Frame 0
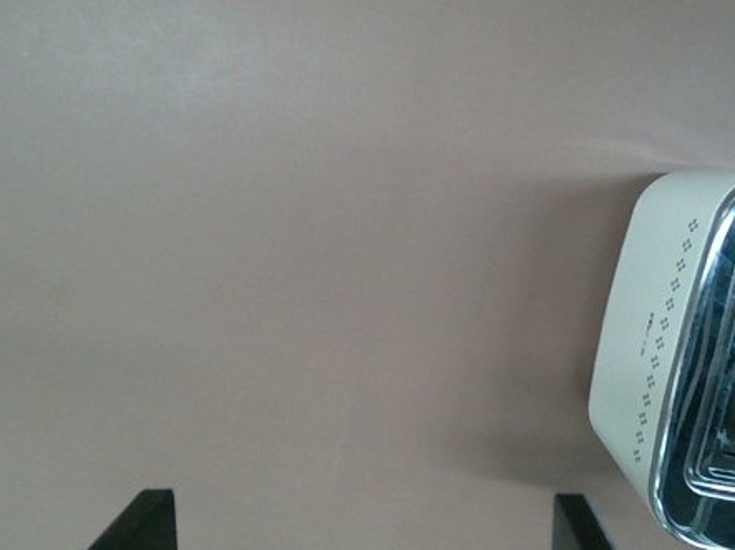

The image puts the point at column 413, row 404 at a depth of 57.2cm.
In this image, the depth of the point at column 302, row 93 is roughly 54.4cm.
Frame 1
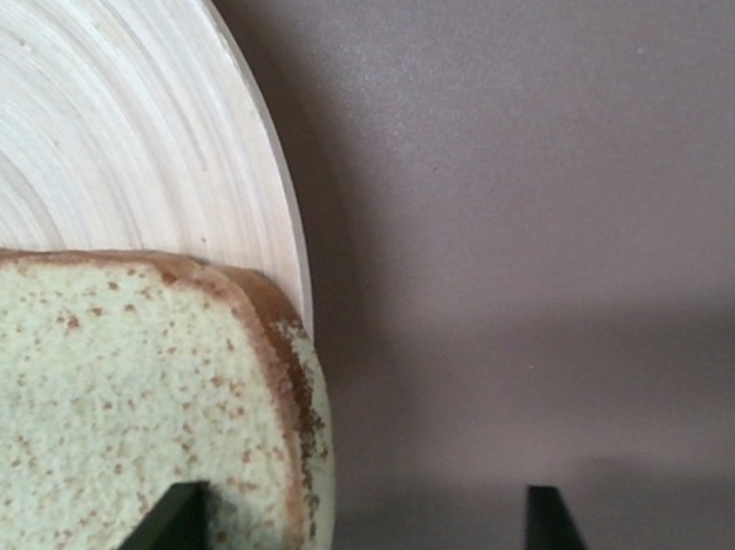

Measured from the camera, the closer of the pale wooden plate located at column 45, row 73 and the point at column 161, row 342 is the point at column 161, row 342.
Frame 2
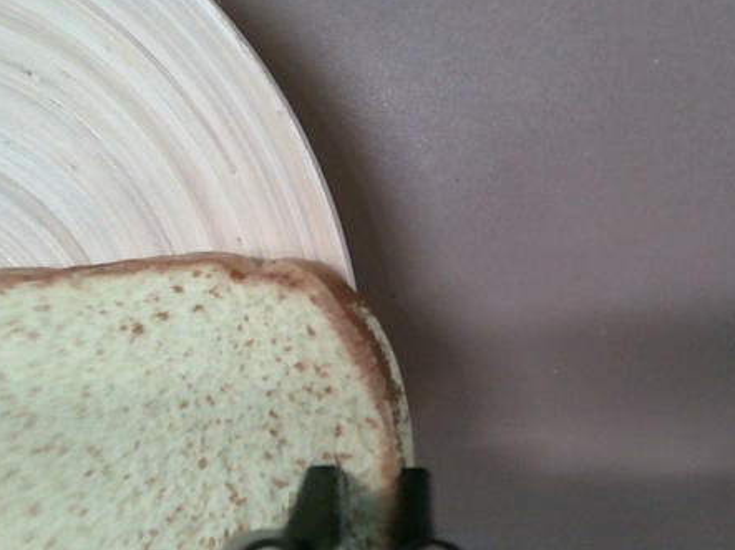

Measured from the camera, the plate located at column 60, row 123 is 19.8cm away.
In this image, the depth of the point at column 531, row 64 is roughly 18.0cm.
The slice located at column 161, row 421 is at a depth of 17.5cm.
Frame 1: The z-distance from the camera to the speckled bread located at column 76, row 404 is 17.0cm.
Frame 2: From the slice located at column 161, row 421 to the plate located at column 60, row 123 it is 9.5cm.
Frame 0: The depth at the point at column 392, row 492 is 58.5cm.
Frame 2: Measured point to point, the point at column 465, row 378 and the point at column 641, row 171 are 7.8cm apart.
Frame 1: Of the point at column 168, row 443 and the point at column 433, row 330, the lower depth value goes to the point at column 168, row 443.
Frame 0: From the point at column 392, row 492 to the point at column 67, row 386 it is 30.9cm.
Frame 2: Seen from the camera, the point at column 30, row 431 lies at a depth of 19.0cm.
